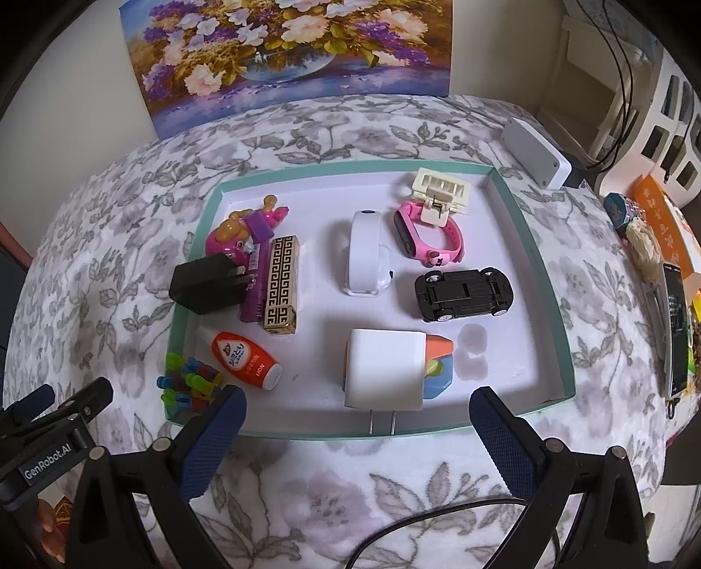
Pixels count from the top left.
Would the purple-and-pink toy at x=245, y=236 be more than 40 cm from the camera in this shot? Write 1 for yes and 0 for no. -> 0
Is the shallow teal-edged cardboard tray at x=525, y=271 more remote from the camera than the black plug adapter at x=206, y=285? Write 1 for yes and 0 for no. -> 1
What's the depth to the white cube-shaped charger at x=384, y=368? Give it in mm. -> Somewhere near 133 mm.
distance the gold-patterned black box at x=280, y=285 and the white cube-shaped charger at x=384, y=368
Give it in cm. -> roughly 10.2 cm
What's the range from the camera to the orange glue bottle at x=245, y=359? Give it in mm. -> It's about 166 mm away.
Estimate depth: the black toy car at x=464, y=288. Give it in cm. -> 17.4 cm or so.
